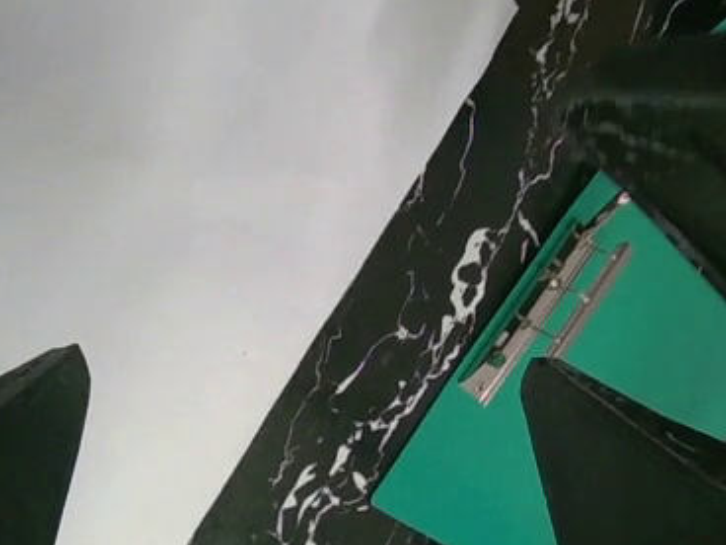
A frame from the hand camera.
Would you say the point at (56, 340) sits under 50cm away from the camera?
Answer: yes
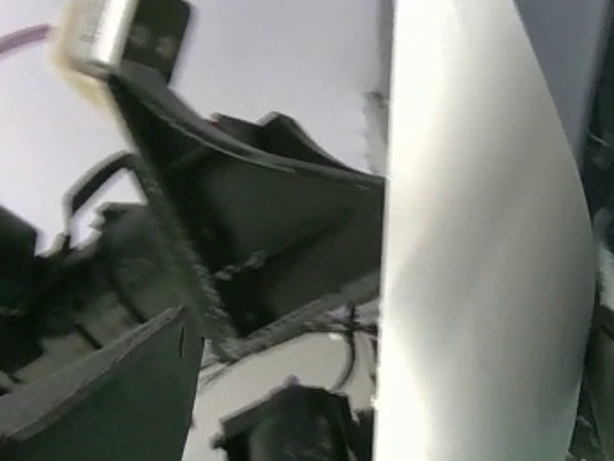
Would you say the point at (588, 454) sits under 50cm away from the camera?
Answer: yes
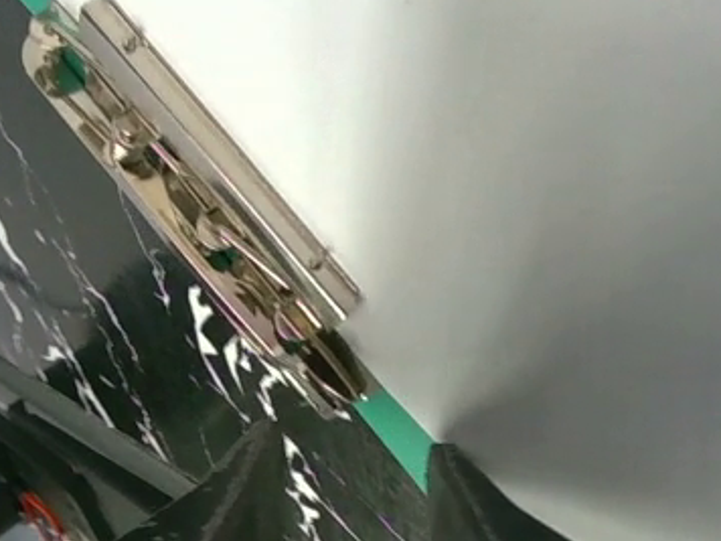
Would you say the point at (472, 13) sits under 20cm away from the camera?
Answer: yes
